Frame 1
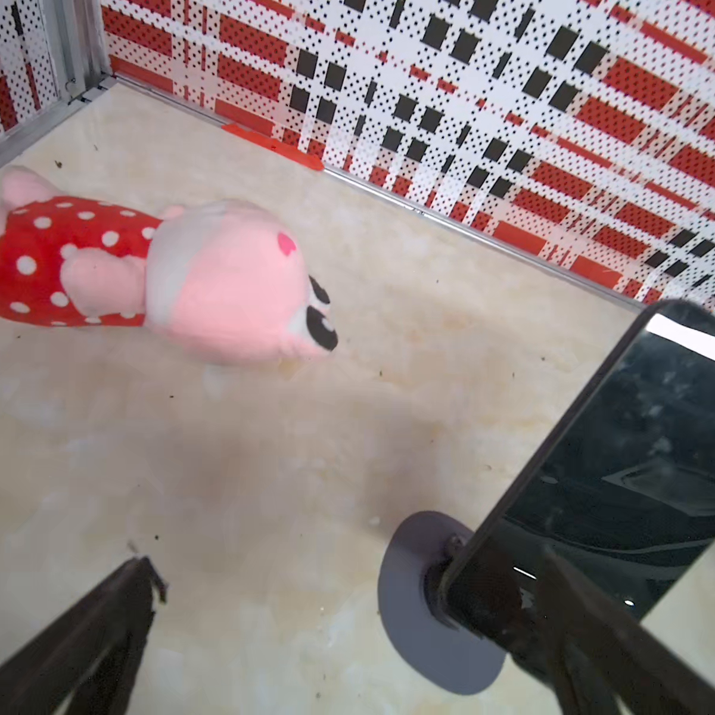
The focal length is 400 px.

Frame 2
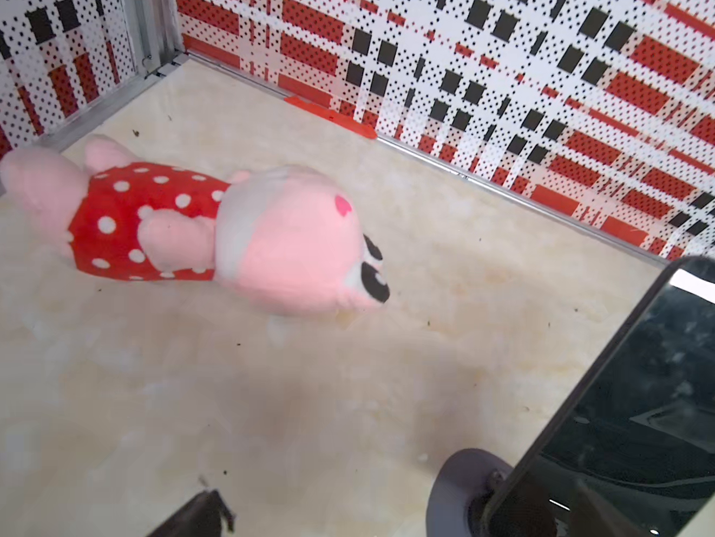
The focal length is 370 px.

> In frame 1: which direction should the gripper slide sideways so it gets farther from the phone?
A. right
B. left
B
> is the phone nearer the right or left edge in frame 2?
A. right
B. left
A
